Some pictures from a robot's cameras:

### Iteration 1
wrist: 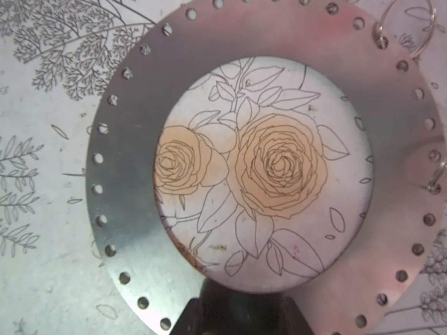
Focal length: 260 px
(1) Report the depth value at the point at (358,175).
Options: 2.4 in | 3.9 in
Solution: 3.9 in
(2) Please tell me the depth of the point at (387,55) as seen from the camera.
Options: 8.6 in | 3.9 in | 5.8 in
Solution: 3.9 in
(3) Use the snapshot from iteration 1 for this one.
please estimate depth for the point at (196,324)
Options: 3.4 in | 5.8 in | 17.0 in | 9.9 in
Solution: 3.4 in

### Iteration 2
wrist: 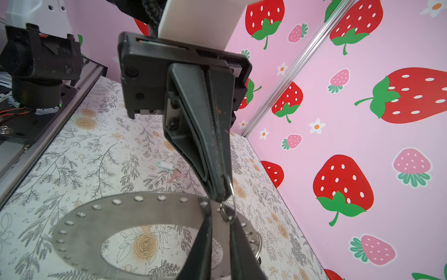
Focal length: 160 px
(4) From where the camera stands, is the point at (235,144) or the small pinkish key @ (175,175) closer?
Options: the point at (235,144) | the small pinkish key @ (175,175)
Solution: the small pinkish key @ (175,175)
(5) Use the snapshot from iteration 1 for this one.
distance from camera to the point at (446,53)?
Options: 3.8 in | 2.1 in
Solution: 3.8 in
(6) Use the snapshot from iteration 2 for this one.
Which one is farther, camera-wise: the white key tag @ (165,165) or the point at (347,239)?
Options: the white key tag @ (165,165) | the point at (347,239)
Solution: the point at (347,239)

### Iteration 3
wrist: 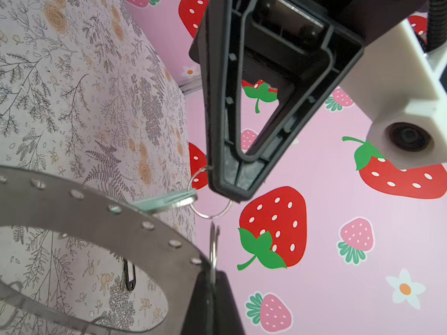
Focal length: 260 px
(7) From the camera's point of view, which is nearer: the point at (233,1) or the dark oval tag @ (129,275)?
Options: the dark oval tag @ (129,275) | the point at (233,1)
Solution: the point at (233,1)
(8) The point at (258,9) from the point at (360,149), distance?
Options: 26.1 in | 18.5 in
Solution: 26.1 in

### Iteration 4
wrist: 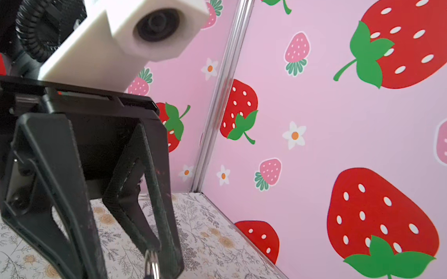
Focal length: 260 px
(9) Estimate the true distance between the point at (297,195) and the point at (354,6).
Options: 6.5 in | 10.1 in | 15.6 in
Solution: 15.6 in
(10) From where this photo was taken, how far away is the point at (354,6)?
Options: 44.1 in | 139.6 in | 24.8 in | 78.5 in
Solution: 24.8 in
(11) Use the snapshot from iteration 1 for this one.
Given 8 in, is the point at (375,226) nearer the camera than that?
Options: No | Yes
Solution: Yes
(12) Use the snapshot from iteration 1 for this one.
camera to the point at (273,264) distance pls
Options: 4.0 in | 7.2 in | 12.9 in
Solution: 4.0 in
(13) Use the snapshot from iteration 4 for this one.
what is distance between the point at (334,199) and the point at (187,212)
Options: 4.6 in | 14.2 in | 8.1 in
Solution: 14.2 in
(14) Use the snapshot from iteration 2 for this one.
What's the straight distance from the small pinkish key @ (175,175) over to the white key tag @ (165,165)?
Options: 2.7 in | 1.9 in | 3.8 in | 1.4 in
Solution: 1.4 in
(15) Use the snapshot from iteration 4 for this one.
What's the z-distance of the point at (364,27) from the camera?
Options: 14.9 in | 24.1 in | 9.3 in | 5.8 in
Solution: 24.1 in
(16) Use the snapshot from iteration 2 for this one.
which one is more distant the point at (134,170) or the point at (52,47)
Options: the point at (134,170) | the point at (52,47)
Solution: the point at (134,170)
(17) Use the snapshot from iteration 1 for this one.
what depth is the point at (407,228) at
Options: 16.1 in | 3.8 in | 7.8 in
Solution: 3.8 in
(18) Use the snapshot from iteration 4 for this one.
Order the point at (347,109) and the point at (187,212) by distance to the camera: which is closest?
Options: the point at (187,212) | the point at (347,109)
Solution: the point at (347,109)
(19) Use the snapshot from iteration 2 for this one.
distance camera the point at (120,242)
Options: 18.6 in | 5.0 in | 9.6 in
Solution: 9.6 in
